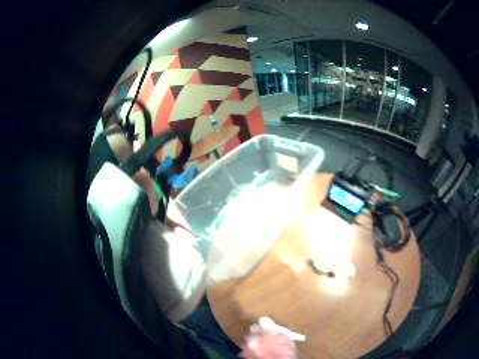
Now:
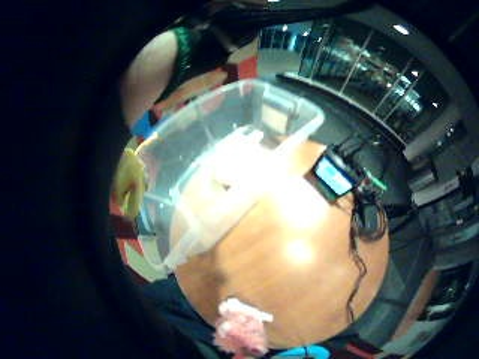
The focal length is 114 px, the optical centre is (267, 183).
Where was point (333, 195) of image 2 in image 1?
[350, 214]
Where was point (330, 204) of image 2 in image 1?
[349, 223]
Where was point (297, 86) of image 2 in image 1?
[301, 123]
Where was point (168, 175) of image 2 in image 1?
[201, 216]
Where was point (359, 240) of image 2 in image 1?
[385, 250]
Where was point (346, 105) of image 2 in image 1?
[349, 127]
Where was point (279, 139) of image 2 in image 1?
[293, 177]
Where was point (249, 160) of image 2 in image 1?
[271, 199]
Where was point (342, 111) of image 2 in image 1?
[346, 134]
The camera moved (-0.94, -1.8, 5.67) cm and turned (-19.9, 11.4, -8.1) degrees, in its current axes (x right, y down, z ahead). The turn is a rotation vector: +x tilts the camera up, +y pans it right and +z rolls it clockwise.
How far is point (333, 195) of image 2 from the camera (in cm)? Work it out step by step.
In image 1: (350, 214)
Lens distortion: too large to triangulate
Depth ≈ 29.6 cm
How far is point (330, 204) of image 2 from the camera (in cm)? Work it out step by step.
In image 1: (349, 223)
Lens distortion: too large to triangulate
Depth ≈ 31.2 cm
